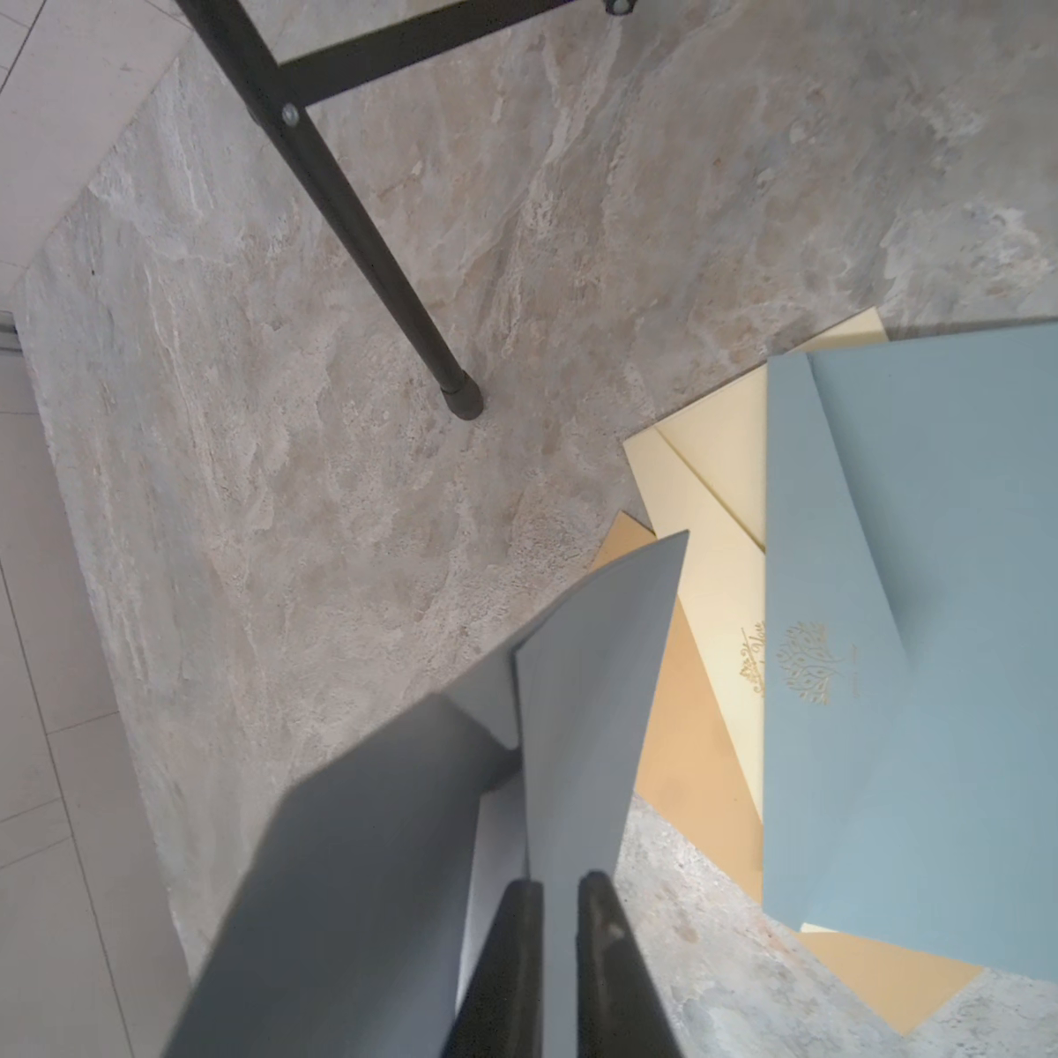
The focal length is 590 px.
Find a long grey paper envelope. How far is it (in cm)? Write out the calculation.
Pixel: (979, 428)
Edge pixels: (967, 961), (973, 332)
Apparent span = sqrt((973 - 967)**2 + (961 - 332)**2) = 629 px
Physical span ~ 22.8 cm
Depth = focal length * physical span / apparent span = 590 * 22.8 / 629 = 21.4 cm
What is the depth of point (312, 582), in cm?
41.7
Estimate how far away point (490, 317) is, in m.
0.31
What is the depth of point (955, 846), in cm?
23.5
